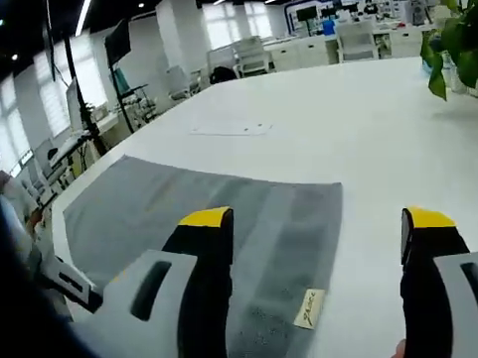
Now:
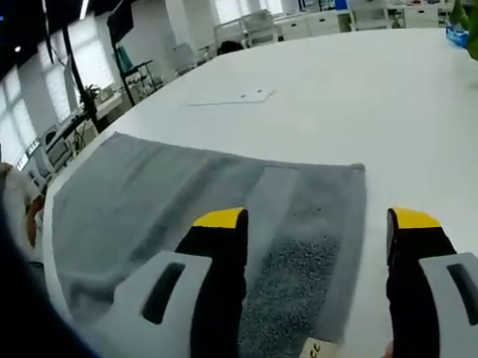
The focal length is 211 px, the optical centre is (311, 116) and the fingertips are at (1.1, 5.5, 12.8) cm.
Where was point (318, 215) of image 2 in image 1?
[304, 224]
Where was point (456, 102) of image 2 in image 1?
[420, 131]
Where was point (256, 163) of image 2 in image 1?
[263, 183]
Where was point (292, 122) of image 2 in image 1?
[288, 152]
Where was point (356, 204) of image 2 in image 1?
[335, 215]
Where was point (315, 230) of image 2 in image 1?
[301, 236]
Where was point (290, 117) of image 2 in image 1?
[287, 148]
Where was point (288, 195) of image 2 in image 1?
[286, 207]
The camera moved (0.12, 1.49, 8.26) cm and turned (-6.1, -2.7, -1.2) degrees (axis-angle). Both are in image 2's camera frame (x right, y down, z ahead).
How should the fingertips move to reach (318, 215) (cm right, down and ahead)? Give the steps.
Same point in image 1: (304, 224)
Lens distortion: too large to triangulate
Depth ≈ 14.5 cm
Right of the camera ≈ 0.5 cm
Down from the camera ≈ 7.4 cm
From the fingertips = (right, down, depth) - fingertips = (0.5, 7.4, 14.5) - (1.1, 5.5, 12.8) = (-0.6, 1.9, 1.7) cm
Would closing now pinch that exact spot? no
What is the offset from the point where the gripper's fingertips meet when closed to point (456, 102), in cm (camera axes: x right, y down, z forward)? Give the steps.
Same point in image 1: (420, 131)
Lens distortion: too large to triangulate
Depth ≈ 23.0 cm
Right of the camera ≈ 19.2 cm
Down from the camera ≈ -1.9 cm
From the fingertips = (right, down, depth) - fingertips = (19.2, -1.9, 23.0) - (1.1, 5.5, 12.8) = (18.1, -7.4, 10.2) cm
Would closing now pinch that exact spot? no
